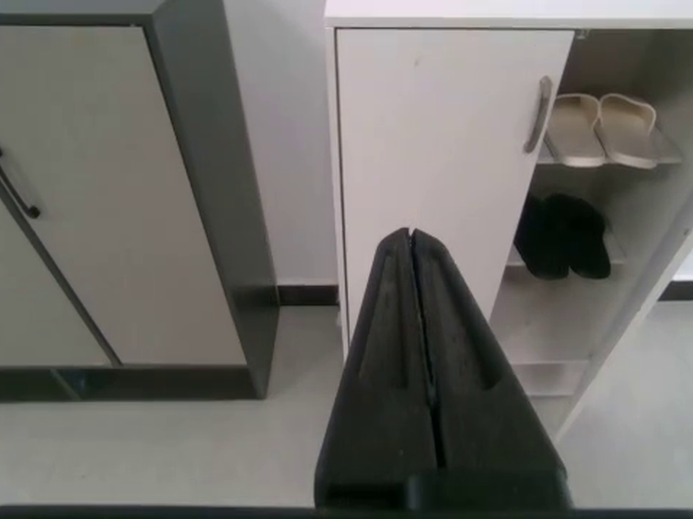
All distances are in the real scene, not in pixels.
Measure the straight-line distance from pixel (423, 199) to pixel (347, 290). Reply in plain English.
Straight-line distance, pixel (423, 199) to pixel (347, 290): 19.8 cm.
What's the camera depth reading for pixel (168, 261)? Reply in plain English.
The range from the camera to pixel (168, 261) is 67.8 cm.
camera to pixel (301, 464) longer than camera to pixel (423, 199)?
yes
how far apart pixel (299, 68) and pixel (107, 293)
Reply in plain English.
Measured point to point, pixel (299, 68) and pixel (107, 293) are 45.4 cm apart.
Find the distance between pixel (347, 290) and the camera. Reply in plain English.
From where the picture was taken, pixel (347, 290) is about 72.1 cm away.
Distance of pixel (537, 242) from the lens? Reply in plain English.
The depth of pixel (537, 242) is 78.0 cm.
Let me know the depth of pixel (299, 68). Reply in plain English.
Pixel (299, 68) lies at roughly 75.5 cm from the camera.
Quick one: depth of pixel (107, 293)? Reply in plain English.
Pixel (107, 293) lies at roughly 73.2 cm from the camera.
